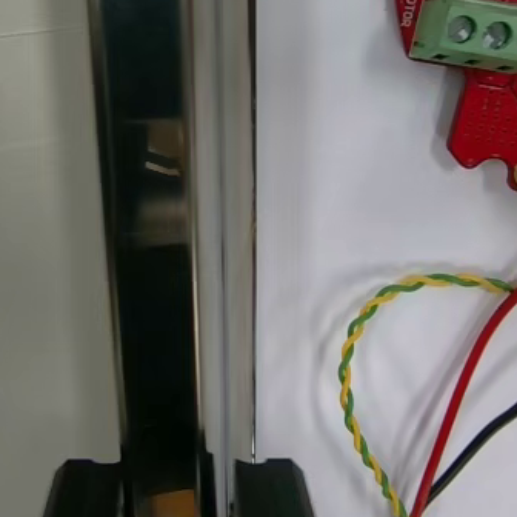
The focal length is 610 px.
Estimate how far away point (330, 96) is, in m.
0.103
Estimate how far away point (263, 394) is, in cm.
11.9
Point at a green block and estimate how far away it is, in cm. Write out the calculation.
Position in the image: (456, 31)
Endpoints: (478, 68), (489, 0)
Size in pixels = sqrt((489 - 478)^2 + (68 - 0)^2) = 69 px
Real size: about 1.0 cm
Distance = focal length * real size / size in pixels = 610 * 1.0 / 69 = 8.8 cm
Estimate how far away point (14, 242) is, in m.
0.109
